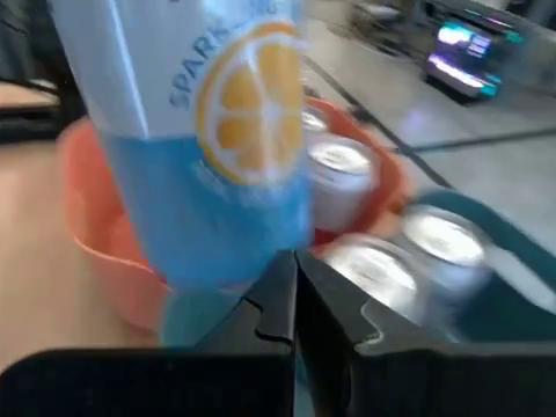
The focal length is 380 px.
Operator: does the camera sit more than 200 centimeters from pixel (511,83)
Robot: Yes.
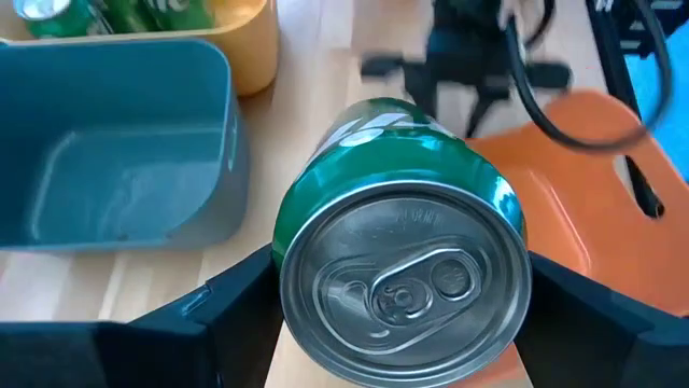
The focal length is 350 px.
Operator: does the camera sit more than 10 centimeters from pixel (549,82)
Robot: Yes.
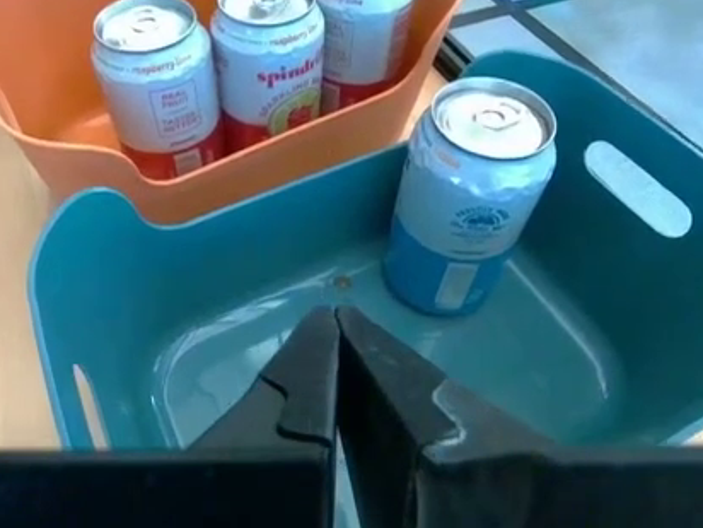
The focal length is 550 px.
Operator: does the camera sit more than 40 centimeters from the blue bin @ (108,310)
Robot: No.
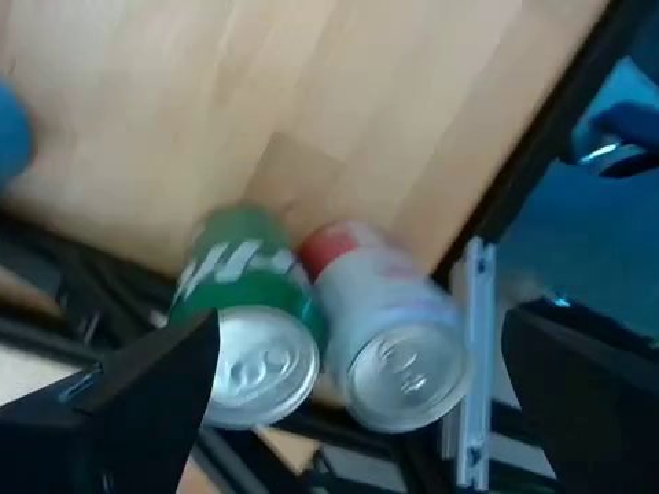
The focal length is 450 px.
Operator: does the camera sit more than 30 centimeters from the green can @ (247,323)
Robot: No.
